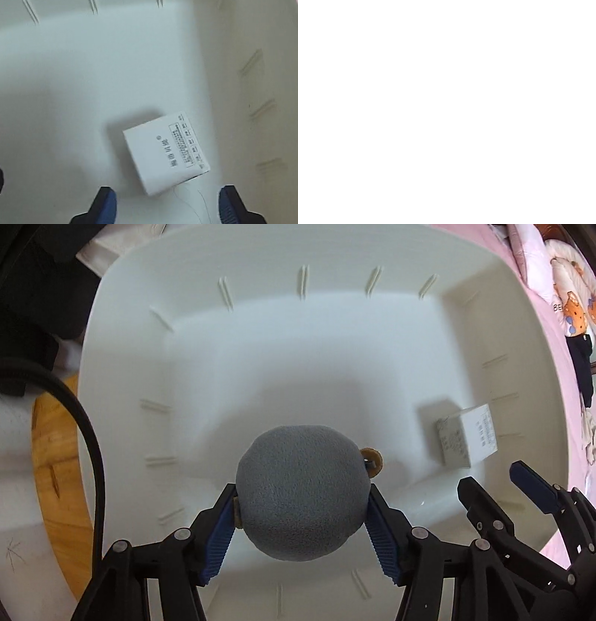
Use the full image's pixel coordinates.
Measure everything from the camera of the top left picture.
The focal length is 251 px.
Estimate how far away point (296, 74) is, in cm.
12.4
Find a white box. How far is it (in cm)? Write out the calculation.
Location: (165, 153)
Opposite edges: (152, 120), (179, 184)
Span in the image = sqrt((179 - 152)^2 + (184 - 120)^2) = 69 px
Actual span: about 4.0 cm
Distance = focal length * actual span / span in the image = 251 * 4.0 / 69 = 14.6 cm
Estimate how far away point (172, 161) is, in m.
0.144
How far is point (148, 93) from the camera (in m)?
0.181
